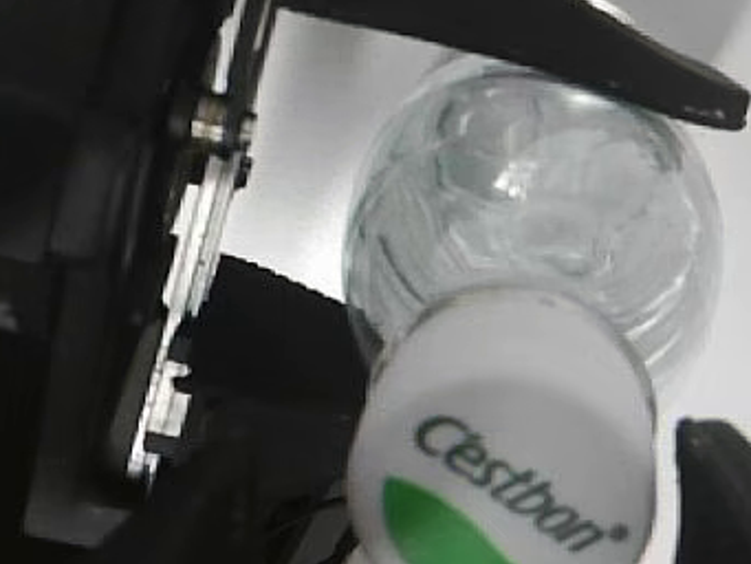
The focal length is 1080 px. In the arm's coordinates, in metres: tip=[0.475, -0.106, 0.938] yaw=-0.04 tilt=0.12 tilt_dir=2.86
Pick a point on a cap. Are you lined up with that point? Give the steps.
Cap: pixel (507, 487)
Going straight down, the gripper lands at: (468, 512)
Offset right in the picture ≈ 0.005 m
Offset up in the picture ≈ 0.013 m
Picture right, in the arm's axes = (cos(yaw), sin(yaw)) = (cos(-0.04), sin(-0.04)) = (0.999, -0.040)
Picture up, in the arm's axes = (-sin(yaw), cos(yaw)) = (0.040, 0.999)
Move = offset right * picture right + offset up * picture up = 0.005 * (0.999, -0.040) + 0.013 * (0.040, 0.999) = (0.006, 0.013) m
Goal = tip + move = (0.475, -0.106) + (0.006, 0.013) = (0.481, -0.093) m
Length of the move = sqrt(0.006^2 + 0.013^2) = 0.014 m
Lined up (within 0.02 m)? 0.014 < 0.02, so yes
